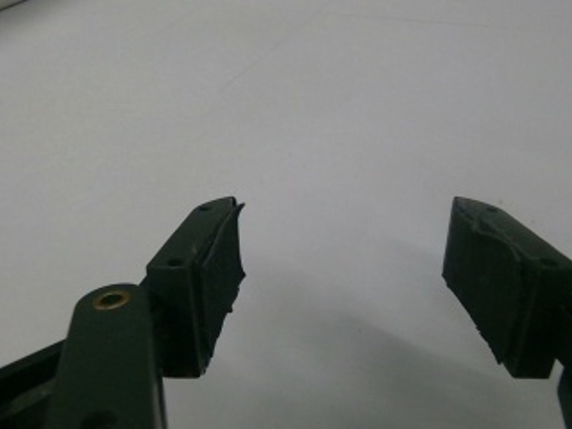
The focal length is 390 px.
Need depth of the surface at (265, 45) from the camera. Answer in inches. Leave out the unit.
11.5

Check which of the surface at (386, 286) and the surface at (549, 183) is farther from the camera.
surface at (549, 183)

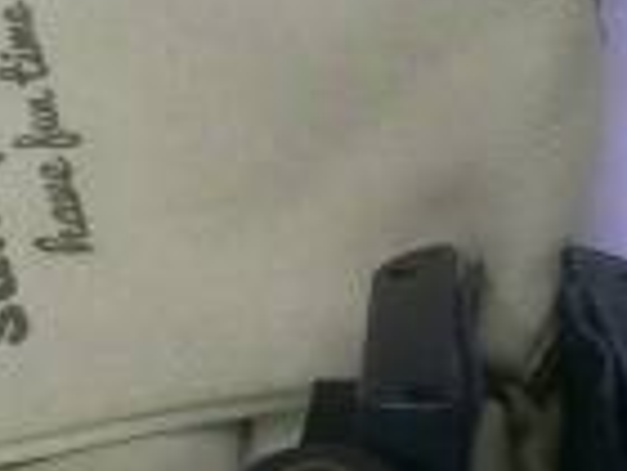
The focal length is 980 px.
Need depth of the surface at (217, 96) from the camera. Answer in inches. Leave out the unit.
4.2

